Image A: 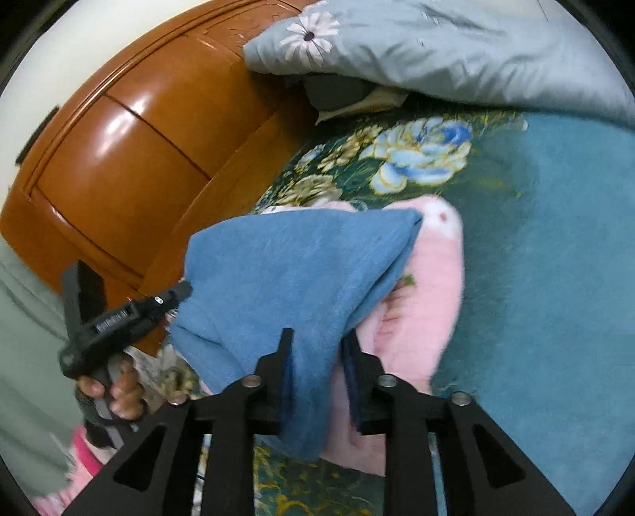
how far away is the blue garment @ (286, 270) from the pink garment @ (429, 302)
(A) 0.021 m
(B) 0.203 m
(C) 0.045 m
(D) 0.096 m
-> D
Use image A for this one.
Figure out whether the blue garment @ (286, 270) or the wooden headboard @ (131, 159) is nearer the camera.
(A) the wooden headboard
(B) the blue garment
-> B
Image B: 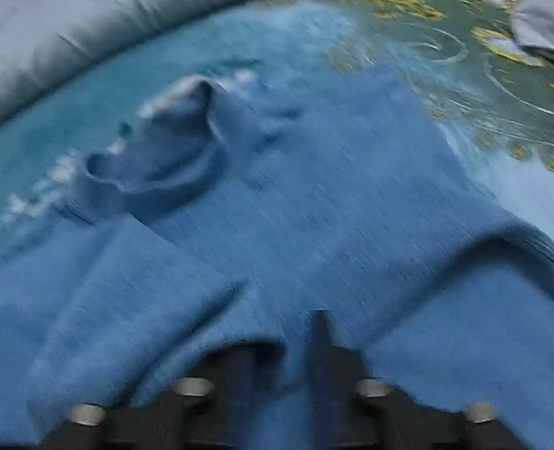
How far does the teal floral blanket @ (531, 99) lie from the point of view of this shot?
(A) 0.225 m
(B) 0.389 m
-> A
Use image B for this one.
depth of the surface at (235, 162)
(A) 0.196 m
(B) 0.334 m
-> A
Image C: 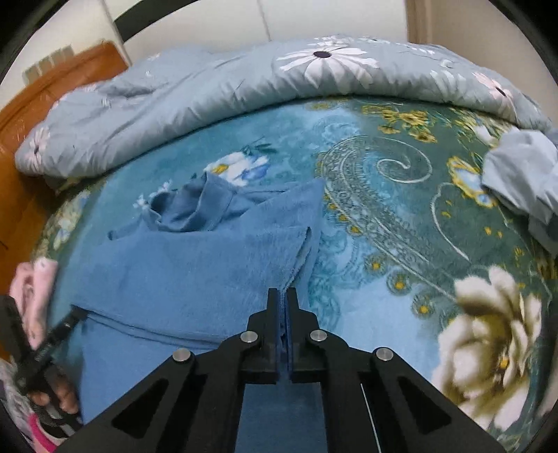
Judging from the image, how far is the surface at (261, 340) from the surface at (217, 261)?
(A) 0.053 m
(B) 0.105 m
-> B
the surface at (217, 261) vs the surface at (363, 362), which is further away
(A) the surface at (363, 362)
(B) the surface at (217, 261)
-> B
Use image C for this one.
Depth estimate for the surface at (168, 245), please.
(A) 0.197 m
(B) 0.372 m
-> A
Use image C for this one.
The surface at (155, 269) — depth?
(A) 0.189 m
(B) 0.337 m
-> A
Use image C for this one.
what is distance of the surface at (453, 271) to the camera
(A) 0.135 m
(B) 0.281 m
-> A
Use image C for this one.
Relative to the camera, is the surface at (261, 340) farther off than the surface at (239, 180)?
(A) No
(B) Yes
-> A
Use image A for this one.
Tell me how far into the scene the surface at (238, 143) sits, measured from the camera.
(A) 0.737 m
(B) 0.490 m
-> B
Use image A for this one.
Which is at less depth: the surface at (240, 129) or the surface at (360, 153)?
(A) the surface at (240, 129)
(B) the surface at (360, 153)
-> B
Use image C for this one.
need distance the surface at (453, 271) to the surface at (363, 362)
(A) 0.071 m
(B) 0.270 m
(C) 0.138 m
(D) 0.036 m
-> C
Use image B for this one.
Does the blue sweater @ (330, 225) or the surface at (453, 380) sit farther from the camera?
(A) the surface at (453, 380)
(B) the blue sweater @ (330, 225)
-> B
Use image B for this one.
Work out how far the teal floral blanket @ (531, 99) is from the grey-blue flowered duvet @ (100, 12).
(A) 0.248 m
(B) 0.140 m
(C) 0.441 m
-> C
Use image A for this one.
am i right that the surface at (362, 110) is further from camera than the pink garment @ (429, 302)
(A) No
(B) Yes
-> B
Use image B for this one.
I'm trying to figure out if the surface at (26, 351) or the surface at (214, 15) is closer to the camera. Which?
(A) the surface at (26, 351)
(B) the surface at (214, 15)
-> A
